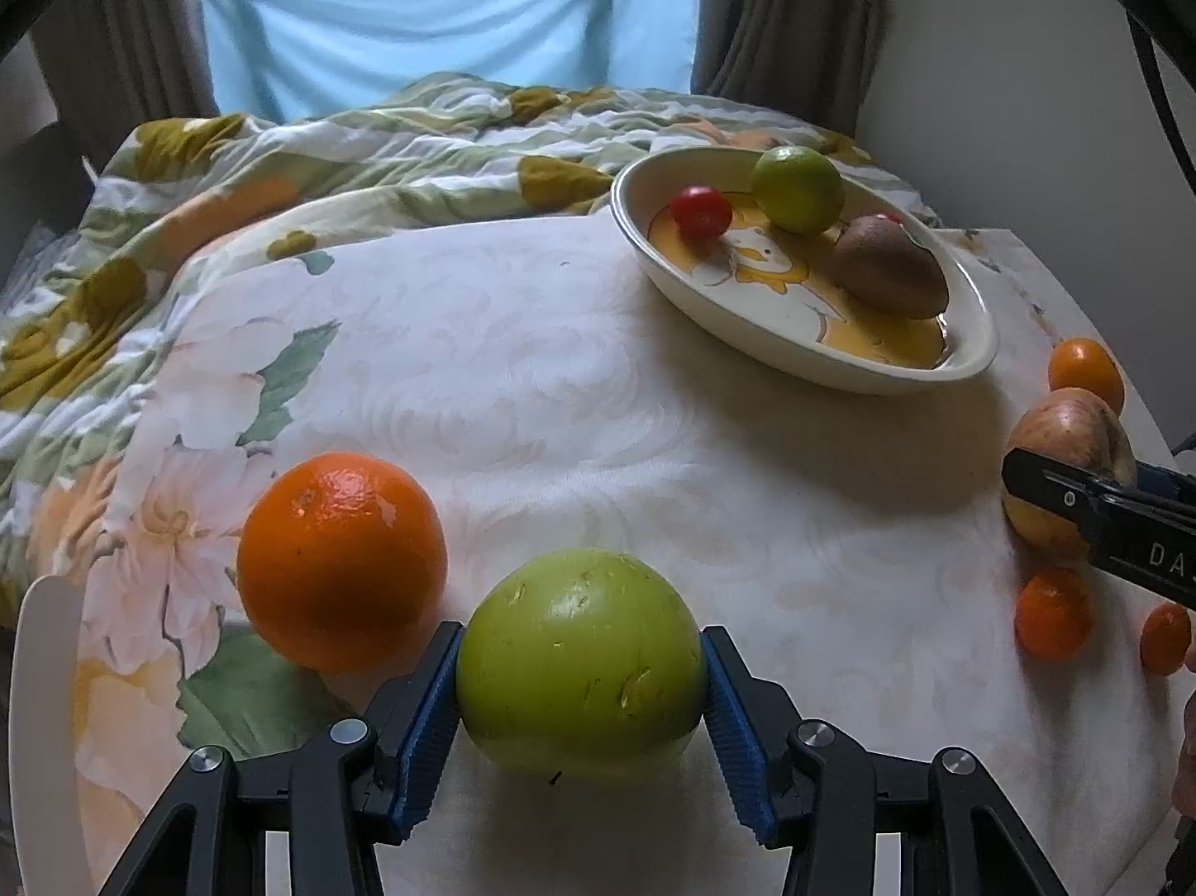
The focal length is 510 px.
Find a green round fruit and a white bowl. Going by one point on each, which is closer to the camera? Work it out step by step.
Green round fruit: pixel (580, 672), depth ≈ 8.4 cm
White bowl: pixel (783, 307), depth ≈ 20.5 cm
Comparison: 8.4 < 20.5
Answer: green round fruit
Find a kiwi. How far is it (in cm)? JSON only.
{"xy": [874, 258], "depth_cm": 18.5}
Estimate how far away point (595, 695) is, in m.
0.08
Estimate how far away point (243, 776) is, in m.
0.06
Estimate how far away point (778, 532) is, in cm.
15.6
